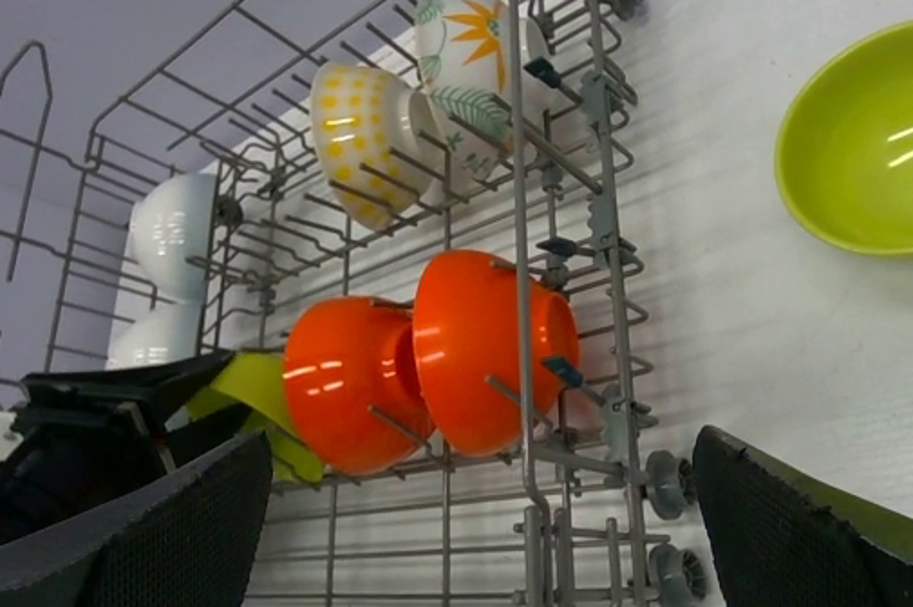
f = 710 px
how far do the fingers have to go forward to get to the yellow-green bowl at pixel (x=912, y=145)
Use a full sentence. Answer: Along the tool axis, the yellow-green bowl at pixel (x=912, y=145) sits beyond the tool tip by 0.202 metres.
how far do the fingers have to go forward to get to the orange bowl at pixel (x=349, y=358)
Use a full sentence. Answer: Along the tool axis, the orange bowl at pixel (x=349, y=358) sits beyond the tool tip by 0.160 metres.
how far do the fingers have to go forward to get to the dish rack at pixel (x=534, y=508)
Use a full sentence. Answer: Along the tool axis, the dish rack sits beyond the tool tip by 0.034 metres.
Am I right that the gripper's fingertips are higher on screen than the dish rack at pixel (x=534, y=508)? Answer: Yes.
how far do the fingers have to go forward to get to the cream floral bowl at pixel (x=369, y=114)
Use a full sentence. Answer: Along the tool axis, the cream floral bowl at pixel (x=369, y=114) sits beyond the tool tip by 0.324 metres.
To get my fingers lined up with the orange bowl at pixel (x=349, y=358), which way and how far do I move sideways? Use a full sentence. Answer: Measured sideways from the fingers, the position of the orange bowl at pixel (x=349, y=358) is 0.076 metres to the left.
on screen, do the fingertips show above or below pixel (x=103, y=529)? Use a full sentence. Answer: The fingertips appear above pixel (x=103, y=529) in the camera image.
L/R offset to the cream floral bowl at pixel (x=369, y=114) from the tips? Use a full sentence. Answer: For the fingers to line up with the cream floral bowl at pixel (x=369, y=114), the hand should shift 0.077 metres to the left.
